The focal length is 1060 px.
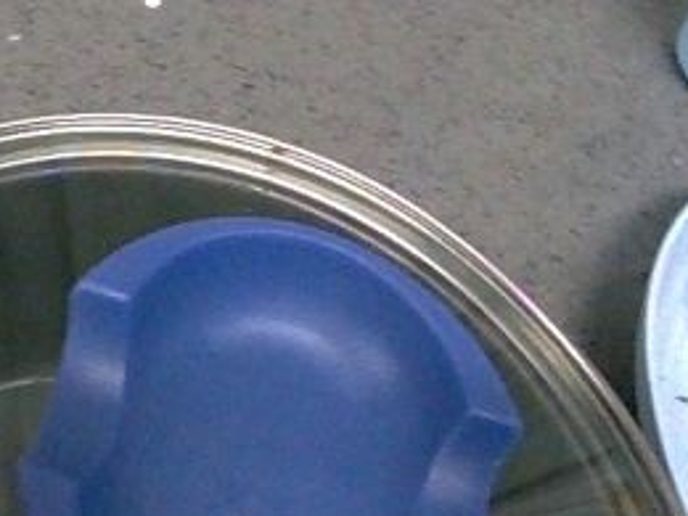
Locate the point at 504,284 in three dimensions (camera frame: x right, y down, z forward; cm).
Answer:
(2.9, 0.4, 20.6)

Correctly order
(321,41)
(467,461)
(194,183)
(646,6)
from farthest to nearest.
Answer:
(646,6) > (321,41) > (194,183) > (467,461)

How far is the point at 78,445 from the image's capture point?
0.365 ft

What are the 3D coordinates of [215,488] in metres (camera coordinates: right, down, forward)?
(-0.015, 0.026, 0.121)

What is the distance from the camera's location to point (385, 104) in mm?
360

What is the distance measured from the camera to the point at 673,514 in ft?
0.63

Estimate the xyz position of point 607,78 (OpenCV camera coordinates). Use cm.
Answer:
(9.7, -6.8, 41.2)

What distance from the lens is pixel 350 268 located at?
0.446ft

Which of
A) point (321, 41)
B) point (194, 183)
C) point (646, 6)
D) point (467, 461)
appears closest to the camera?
point (467, 461)

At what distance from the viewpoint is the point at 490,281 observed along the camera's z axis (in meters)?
0.21

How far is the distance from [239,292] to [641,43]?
0.34m

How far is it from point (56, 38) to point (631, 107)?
0.21 metres

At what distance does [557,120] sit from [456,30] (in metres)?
0.05

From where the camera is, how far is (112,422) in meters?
0.11

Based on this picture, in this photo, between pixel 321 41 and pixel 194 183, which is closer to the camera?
pixel 194 183

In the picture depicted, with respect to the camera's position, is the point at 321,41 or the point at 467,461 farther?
the point at 321,41

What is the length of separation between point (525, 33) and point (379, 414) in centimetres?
30.6

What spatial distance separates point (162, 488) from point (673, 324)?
24.6 cm

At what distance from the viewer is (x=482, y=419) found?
5.21 inches

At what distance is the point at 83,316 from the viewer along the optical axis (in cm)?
11.9

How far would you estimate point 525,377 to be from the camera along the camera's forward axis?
0.20m

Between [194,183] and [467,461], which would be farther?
[194,183]

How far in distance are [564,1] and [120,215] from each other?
284 mm
